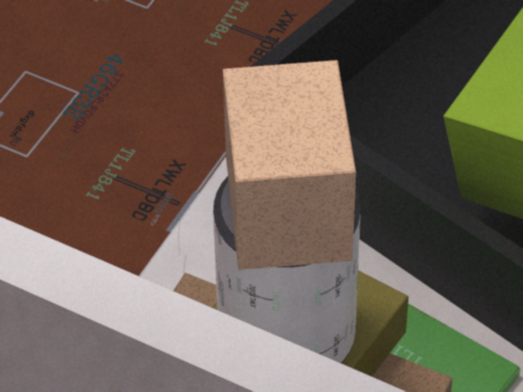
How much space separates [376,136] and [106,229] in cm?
91.2

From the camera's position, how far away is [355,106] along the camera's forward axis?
1352 millimetres

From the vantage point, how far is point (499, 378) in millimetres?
1201

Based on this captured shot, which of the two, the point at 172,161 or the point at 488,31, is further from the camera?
the point at 172,161

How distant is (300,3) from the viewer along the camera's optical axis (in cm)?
243.0

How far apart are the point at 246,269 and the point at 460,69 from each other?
40.7cm

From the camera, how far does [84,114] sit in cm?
231.9

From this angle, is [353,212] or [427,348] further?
[427,348]

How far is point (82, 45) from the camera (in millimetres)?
2389

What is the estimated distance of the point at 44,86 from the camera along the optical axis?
7.700 feet

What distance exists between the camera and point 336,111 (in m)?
0.97

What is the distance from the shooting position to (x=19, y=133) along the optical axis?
2.30 metres

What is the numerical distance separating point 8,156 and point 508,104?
1.17m

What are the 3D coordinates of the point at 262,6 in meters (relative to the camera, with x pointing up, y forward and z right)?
(0.225, 2.427, 0.001)

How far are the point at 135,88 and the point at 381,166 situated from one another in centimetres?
114.6

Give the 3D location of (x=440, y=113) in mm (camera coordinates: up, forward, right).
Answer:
(55, 1347, 119)

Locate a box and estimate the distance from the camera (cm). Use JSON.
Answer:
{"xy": [289, 165], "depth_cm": 94.5}

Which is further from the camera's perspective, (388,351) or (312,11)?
(312,11)
